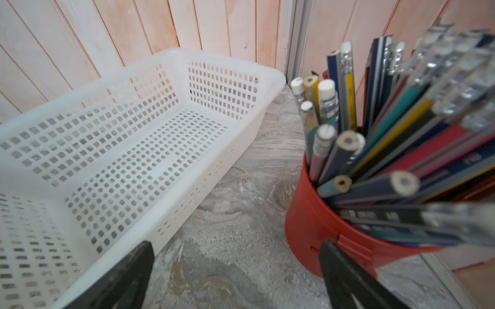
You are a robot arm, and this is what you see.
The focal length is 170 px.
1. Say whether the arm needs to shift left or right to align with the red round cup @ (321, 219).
right
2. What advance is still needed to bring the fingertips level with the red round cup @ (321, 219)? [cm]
2.7
